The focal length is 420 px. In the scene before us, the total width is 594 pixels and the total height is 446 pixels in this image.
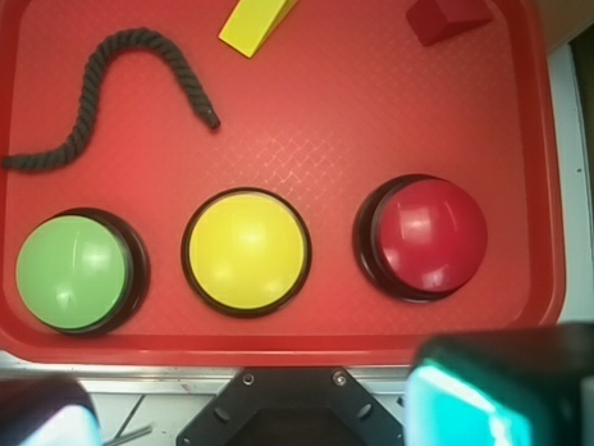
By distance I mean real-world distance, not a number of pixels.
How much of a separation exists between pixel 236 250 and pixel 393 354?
0.414 feet

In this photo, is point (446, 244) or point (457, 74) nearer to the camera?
point (446, 244)

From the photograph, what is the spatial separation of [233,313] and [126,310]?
0.069 m

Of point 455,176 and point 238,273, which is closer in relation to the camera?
point 238,273

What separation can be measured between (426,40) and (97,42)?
0.782 ft

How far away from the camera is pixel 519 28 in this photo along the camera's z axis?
0.329 metres

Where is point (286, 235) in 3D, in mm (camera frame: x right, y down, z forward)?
(-6, 7, 259)

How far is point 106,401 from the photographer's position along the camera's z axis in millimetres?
263

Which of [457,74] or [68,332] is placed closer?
[68,332]

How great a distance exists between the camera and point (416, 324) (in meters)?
0.295

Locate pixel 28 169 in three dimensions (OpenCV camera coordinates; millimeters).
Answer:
(-181, -37, 269)

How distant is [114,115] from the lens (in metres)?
0.287

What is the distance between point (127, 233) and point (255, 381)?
126mm

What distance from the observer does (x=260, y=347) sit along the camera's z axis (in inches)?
10.76

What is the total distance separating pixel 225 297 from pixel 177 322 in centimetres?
4.8

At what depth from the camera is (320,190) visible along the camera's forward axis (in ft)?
0.979

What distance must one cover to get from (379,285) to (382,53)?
0.169 metres

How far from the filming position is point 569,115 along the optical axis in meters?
0.335

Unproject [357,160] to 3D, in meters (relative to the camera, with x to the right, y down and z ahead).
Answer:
(0.043, -0.044, 0.305)

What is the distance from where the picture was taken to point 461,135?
1.043ft

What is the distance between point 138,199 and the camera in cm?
28.1
